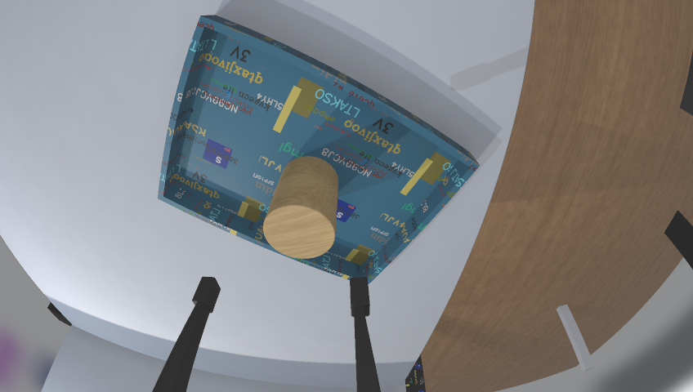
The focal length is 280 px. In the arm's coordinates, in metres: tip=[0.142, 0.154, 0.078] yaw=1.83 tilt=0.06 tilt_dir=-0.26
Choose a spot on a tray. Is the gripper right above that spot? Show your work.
Tray: pixel (289, 119)
Spot straight below the gripper: (295, 218)
Error right in the picture ≈ -0.010 m
Error up in the picture ≈ 0.046 m
Picture right, in the arm's axes = (cos(yaw), sin(yaw)) = (cos(1.83), sin(1.83)) = (-0.256, 0.967)
Picture up, in the arm's axes = (-sin(yaw), cos(yaw)) = (-0.967, -0.256)
Move = error right * picture right + error up * picture up = -0.010 * (-0.256, 0.967) + 0.046 * (-0.967, -0.256) = (-0.042, -0.021) m
New position = tip + move = (0.142, 0.154) + (-0.042, -0.021) = (0.100, 0.133) m
Distance to move = sqrt((-0.042)^2 + (-0.021)^2) = 0.047 m
Lined up (within 0.02 m)? 0.047 >= 0.02, so no
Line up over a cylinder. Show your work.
Cylinder: pixel (303, 209)
Spot straight below the gripper: (295, 218)
Error right in the picture ≈ 0.007 m
Error up in the picture ≈ 0.007 m
Picture right, in the arm's axes = (cos(yaw), sin(yaw)) = (cos(1.83), sin(1.83)) = (-0.256, 0.967)
Picture up, in the arm's axes = (-sin(yaw), cos(yaw)) = (-0.967, -0.256)
Move = error right * picture right + error up * picture up = 0.007 * (-0.256, 0.967) + 0.007 * (-0.967, -0.256) = (-0.009, 0.005) m
New position = tip + move = (0.142, 0.154) + (-0.009, 0.005) = (0.133, 0.159) m
Distance to move = sqrt((-0.009)^2 + 0.005^2) = 0.010 m
Lined up before moving (within 0.02 m)? 0.010 < 0.02, so yes
